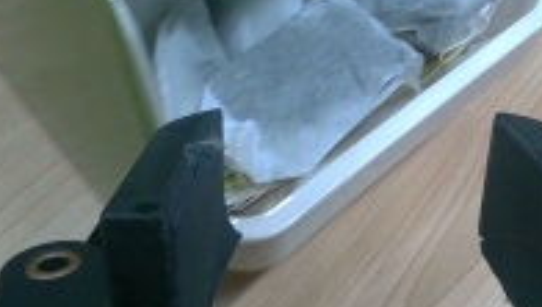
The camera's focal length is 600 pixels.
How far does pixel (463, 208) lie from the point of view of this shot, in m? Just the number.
0.209
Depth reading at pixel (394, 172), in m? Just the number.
0.218
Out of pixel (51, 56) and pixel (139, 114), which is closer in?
pixel (139, 114)
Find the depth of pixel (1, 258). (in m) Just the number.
0.197
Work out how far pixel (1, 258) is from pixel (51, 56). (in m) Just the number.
0.086
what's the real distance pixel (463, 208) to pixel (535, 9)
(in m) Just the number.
0.073
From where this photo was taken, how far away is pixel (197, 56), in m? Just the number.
0.154
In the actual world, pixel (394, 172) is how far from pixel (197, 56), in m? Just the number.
0.096
